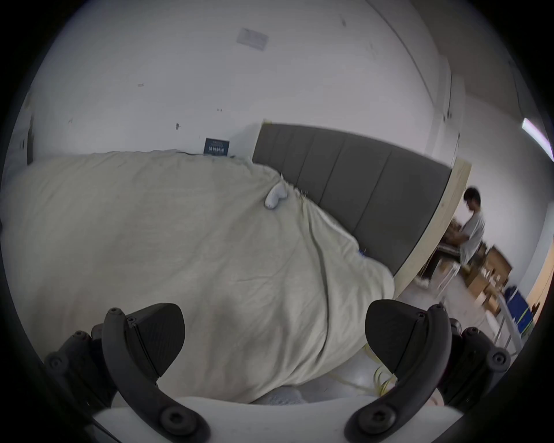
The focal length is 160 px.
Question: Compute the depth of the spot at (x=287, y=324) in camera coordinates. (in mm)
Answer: Its depth is about 197 millimetres.

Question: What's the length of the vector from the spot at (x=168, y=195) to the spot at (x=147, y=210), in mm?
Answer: Close to 91 millimetres.

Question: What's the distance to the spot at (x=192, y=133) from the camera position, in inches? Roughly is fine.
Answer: Its depth is about 37 inches.

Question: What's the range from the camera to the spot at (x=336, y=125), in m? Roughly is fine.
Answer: Somewhere near 1.34 metres.

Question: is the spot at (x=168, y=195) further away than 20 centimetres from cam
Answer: Yes.

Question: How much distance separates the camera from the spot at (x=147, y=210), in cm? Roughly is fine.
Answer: Roughly 29 centimetres from the viewpoint.

